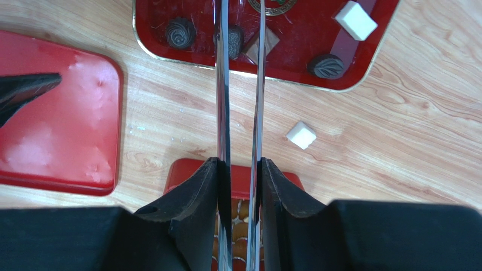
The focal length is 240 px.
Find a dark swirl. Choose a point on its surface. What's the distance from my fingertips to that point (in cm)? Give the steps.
Where the fingertips would meet: pixel (236, 162), depth ≈ 14.9 cm
Dark swirl: pixel (180, 33), depth ≈ 22.4 cm
Forward = object depth - fingertip depth = 22.4 - 14.9 = 7.5 cm
Right of the fingertips ≈ -5.2 cm
Down from the fingertips ≈ -11.1 cm
Straight-line distance = √(forward² + right² + down²) = √(7.5² + (-5.2)² + (-11.1)²) = 14.4 cm
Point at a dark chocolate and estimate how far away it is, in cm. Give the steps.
Pixel: (235, 40)
Edges: (235, 25), (235, 58)
Size in pixels = 58 - 25 = 33 px
Actual size ≈ 3.1 cm
Depth = focal length × actual size / size in pixels = 240 × 3.1 / 33 = 22.5 cm
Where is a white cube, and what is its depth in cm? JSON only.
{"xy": [356, 20], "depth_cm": 23.3}
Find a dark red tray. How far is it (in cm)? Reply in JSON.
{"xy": [170, 56], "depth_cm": 23.5}
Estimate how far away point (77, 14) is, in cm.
22.6
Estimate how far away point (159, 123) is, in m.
0.287
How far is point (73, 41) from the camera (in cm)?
23.7
